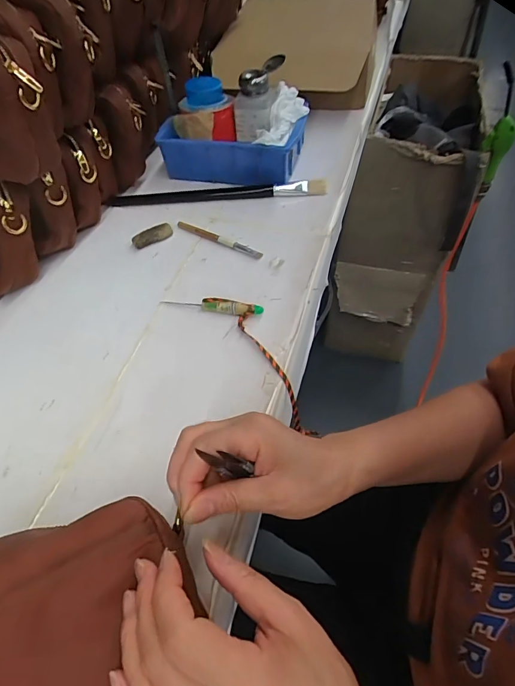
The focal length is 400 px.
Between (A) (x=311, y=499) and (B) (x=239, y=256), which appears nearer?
(A) (x=311, y=499)

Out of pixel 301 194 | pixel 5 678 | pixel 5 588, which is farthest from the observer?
pixel 301 194

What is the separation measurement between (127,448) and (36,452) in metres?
0.08

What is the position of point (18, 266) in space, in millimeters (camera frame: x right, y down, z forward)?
(-281, -90, 474)

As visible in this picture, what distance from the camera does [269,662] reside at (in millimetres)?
192

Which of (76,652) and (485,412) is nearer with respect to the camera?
(76,652)

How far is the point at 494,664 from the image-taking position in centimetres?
22.8

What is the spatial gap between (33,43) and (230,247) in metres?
0.27

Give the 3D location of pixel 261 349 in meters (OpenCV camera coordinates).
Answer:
(0.004, 0.007, 0.403)

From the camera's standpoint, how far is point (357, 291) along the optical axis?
106.5 cm

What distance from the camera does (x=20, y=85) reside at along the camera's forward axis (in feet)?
1.17

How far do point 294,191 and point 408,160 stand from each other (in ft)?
1.12

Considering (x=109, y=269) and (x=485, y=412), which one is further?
(x=109, y=269)

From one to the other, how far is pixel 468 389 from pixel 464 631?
0.19 meters

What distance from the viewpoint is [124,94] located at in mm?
525

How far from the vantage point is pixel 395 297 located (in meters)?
1.06

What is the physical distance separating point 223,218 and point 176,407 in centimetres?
28.1

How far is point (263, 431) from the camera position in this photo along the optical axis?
26.1 cm

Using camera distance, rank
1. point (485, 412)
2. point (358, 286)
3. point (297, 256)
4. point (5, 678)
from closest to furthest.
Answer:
point (5, 678), point (485, 412), point (297, 256), point (358, 286)

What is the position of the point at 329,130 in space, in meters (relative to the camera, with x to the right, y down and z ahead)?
(0.133, -0.395, 0.747)

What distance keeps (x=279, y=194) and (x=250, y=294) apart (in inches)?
7.78

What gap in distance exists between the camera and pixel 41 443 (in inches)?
14.36

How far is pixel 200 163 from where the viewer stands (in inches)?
22.73
